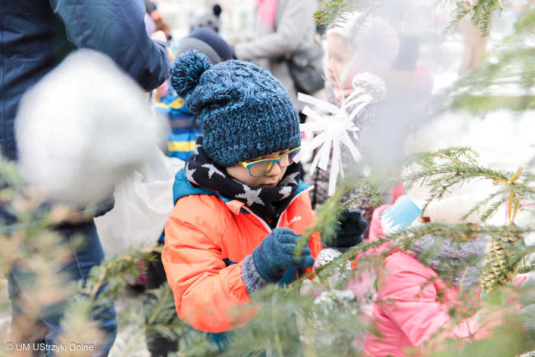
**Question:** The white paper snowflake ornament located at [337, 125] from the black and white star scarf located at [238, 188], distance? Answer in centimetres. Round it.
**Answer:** roughly 22 cm

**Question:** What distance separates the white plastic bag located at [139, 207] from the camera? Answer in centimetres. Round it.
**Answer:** I'd say 161 cm.

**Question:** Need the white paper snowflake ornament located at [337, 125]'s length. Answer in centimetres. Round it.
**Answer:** Approximately 20 cm.

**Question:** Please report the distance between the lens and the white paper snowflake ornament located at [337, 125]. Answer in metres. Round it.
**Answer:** It's 1.10 m away.

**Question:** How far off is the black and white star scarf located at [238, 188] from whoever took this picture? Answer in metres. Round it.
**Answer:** 1.17 m or so.

